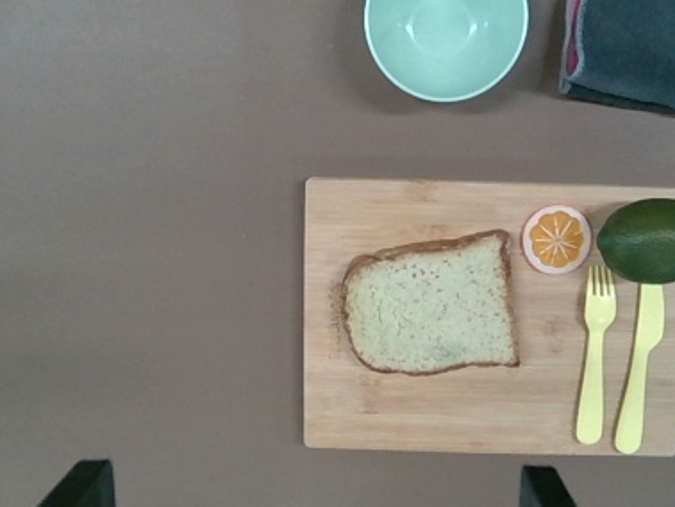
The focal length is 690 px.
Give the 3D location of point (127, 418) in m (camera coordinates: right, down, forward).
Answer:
(-0.188, 0.148, 0.633)

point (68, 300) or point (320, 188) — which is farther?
point (68, 300)

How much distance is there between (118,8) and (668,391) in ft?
1.847

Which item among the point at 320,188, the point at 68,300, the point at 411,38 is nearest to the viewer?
the point at 411,38

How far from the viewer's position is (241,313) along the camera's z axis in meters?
0.607

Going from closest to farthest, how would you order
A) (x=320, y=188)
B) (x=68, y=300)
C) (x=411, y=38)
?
(x=411, y=38), (x=320, y=188), (x=68, y=300)

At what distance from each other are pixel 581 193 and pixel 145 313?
1.262ft

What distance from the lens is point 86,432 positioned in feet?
2.095

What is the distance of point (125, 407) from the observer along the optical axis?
2.071ft

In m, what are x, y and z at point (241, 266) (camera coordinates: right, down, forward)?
(-0.081, 0.011, 0.599)

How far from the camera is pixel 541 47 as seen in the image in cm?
54.4

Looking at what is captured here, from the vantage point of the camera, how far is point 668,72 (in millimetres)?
521

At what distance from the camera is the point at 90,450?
642 mm

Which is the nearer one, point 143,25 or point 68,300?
point 143,25

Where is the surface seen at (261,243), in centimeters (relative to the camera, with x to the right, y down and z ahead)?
(-6.4, -0.9, 59.3)

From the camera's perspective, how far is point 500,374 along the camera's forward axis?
1.947ft

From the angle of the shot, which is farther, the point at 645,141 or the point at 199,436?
the point at 199,436

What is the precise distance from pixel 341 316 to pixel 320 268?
46 mm

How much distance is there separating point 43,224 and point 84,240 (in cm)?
3.8

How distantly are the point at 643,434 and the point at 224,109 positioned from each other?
1.494 ft

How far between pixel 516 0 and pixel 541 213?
169 mm

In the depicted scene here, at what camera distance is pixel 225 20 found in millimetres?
558

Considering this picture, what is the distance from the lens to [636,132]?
55.2cm
